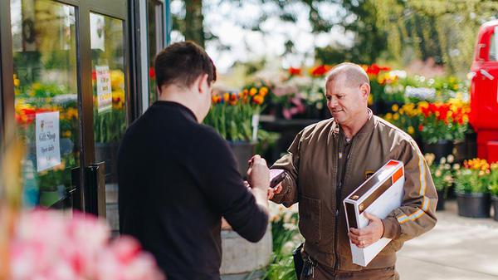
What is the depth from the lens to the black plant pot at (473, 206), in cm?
757.8
